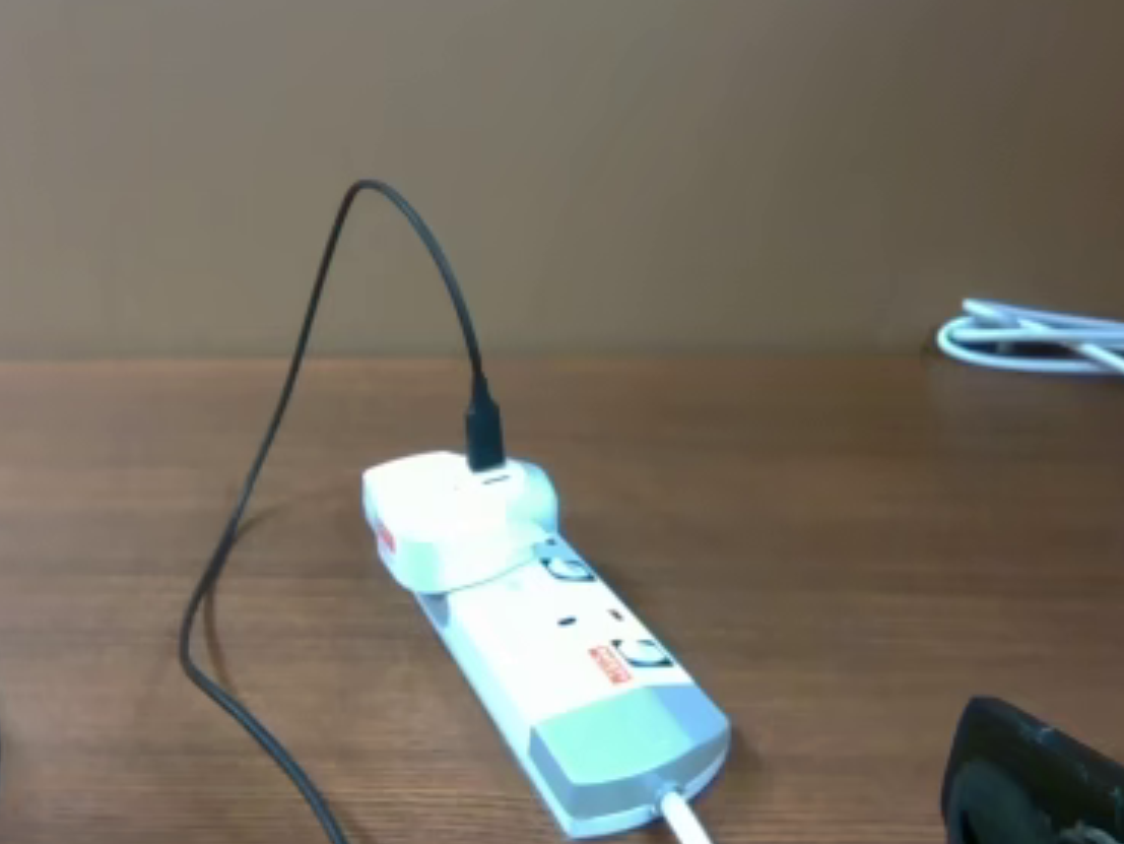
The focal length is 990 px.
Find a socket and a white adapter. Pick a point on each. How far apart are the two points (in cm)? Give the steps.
Socket: at (543, 635), depth ~ 35.7 cm
White adapter: at (458, 513), depth ~ 37.4 cm
Gap across the image ~ 5.2 cm
Depth gap = 37.4 - 35.7 = 1.7 cm
Straight-line distance = sqrt(gap across the image**2 + depth gap**2) = sqrt(5.2**2 + 1.7**2) = 5.5 cm
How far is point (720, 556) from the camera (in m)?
0.444
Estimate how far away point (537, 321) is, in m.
0.649
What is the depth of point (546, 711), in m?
0.323
